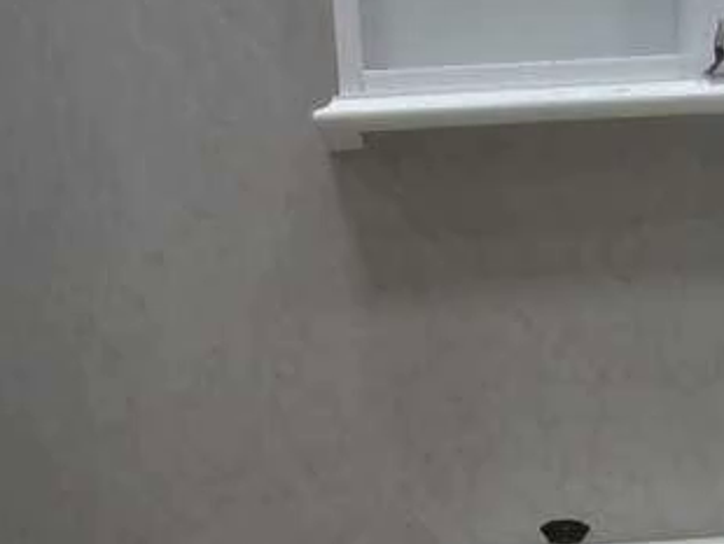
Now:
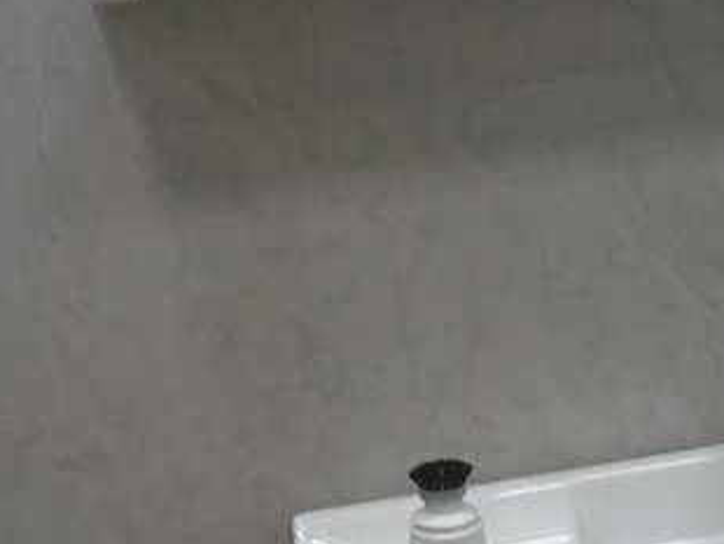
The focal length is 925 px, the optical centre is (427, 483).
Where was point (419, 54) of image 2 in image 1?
[575, 198]
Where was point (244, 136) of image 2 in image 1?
[431, 254]
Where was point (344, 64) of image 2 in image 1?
[515, 202]
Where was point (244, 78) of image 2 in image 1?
[436, 210]
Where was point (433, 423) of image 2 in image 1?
[560, 491]
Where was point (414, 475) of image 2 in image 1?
[544, 529]
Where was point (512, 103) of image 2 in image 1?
[648, 239]
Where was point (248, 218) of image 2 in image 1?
[428, 316]
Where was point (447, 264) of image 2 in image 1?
[583, 363]
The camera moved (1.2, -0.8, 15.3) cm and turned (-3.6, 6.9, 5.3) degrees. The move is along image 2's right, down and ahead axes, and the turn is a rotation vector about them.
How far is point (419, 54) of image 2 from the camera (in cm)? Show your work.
Same point in image 1: (575, 198)
Lens distortion: small
Without the rotation = (575, 198) rotated by (3.6, -6.9, -5.3) degrees = (435, 129)
Disparity in y = 129 − 54 = 75 px
Pixels from centre = 129 − 483 = -354 px
Depth = (focal length × move down − pixels from centre × move ahead) / disparity = (925 × (-0.8) − (-354) × 15.3) / 75 = (-740 − (-5416.2)) / 75 = 4676.2 / 75 = 62.3 cm
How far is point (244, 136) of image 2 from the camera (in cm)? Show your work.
Same point in image 1: (431, 254)
Lens distortion: small
Without the rotation = (431, 254) rotated by (3.6, -6.9, -5.3) degrees = (294, 195)
Disparity in y = 195 − 136 = 59 px
Pixels from centre = 195 − 483 = -288 px
Depth = (focal length × move down − pixels from centre × move ahead) / disparity = (925 × (-0.8) − (-288) × 15.3) / 59 = (-740 − (-4406.4)) / 59 = 3666.4 / 59 = 62.1 cm
